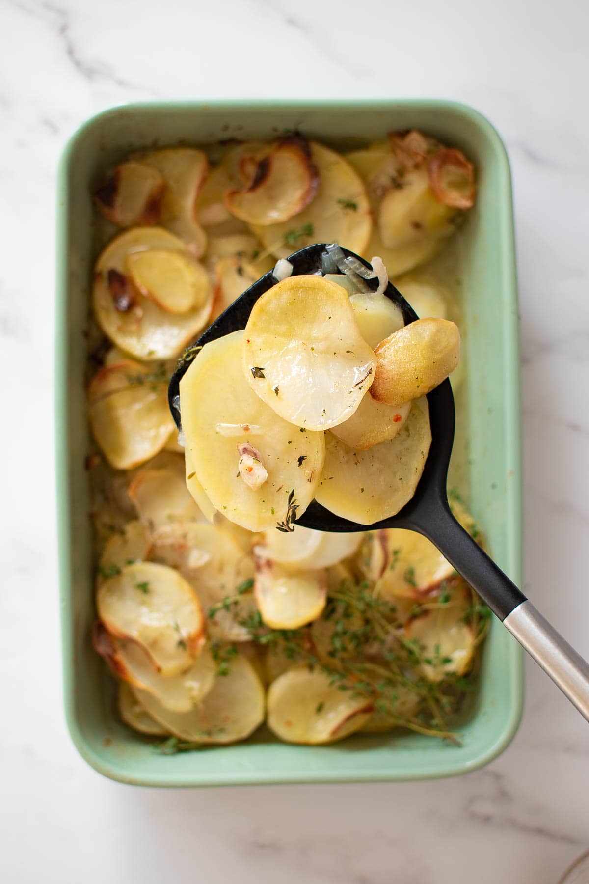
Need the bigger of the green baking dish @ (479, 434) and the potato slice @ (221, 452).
the green baking dish

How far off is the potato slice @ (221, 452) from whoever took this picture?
45 cm

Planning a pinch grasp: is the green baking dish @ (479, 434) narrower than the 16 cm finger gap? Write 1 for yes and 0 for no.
0

